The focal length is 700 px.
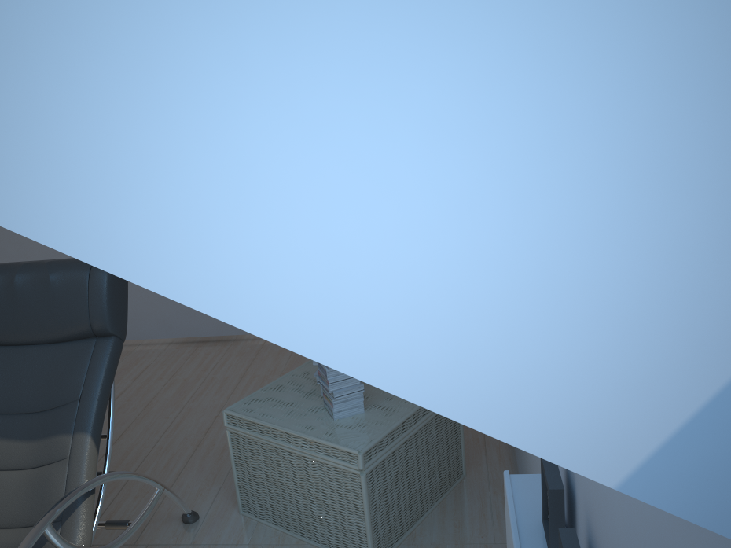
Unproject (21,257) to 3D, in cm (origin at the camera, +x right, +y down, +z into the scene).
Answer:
(-256, -12, 516)

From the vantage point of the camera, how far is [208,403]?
164 inches

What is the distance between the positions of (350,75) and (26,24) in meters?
0.18

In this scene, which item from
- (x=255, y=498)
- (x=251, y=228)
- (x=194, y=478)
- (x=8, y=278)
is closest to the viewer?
(x=251, y=228)

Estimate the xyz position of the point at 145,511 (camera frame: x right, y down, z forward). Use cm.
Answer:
(-83, 90, 263)

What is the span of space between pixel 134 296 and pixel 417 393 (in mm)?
5046

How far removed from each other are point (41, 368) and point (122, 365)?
7.94 ft

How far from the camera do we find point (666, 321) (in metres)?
0.38

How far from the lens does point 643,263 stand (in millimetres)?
376

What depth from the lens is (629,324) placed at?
386mm

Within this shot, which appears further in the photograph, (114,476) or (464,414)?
(114,476)

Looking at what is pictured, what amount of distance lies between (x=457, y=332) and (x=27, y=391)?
2512 mm

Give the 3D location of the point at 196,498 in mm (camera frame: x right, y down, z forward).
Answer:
(-782, 1040, 3224)

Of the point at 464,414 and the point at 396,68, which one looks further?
the point at 464,414

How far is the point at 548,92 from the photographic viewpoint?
14.0 inches

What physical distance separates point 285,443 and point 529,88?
2.54 metres

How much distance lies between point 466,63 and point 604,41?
0.07m

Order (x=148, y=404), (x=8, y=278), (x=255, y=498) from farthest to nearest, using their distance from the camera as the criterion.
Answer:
(x=148, y=404) > (x=255, y=498) > (x=8, y=278)

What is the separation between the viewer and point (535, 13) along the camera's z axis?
1.13 feet

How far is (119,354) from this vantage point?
2.56 meters

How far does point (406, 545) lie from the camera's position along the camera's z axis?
2.77 meters

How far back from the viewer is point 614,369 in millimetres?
394
